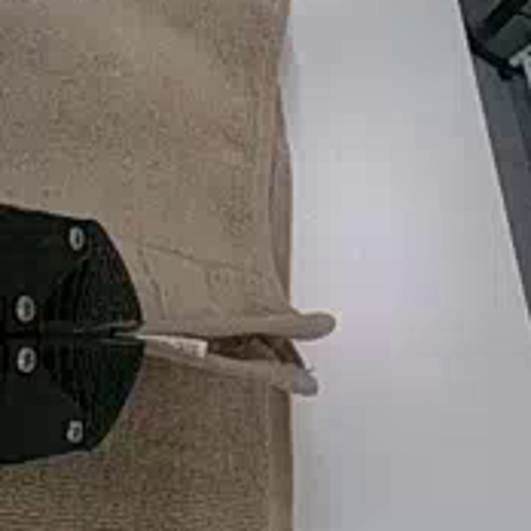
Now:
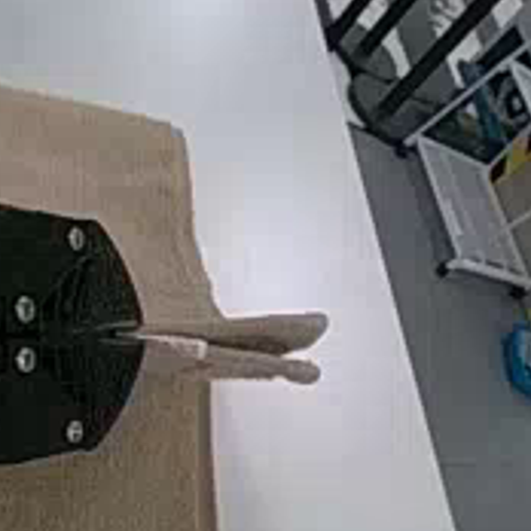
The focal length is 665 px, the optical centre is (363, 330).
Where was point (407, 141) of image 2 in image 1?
[513, 62]
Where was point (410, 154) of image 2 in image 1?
[515, 75]
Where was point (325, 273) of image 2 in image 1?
[427, 180]
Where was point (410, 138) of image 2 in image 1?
[516, 58]
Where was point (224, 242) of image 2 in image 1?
[311, 137]
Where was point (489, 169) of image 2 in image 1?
out of view
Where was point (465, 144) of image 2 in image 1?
out of view
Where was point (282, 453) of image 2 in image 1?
[369, 387]
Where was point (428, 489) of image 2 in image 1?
out of view
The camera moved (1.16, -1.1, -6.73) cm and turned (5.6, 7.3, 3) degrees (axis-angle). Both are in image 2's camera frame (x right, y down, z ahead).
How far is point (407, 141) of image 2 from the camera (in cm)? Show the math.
In image 1: (513, 62)
Lens distortion: small
Corrected for the turn = (513, 62) rotated by (-5.6, -7.3, -3) degrees = (411, 134)
Disparity in y = 134 − 141 = -7 px, too small to triangulate
Depth by eye ≈ 234.6 cm
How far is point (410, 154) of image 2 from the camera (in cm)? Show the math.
In image 1: (515, 75)
Lens distortion: small
Corrected for the turn = (515, 75) rotated by (-5.6, -7.3, -3) degrees = (413, 146)
Disparity in y = 146 − 154 = -8 px, too small to triangulate
Depth by eye ≈ 240.2 cm
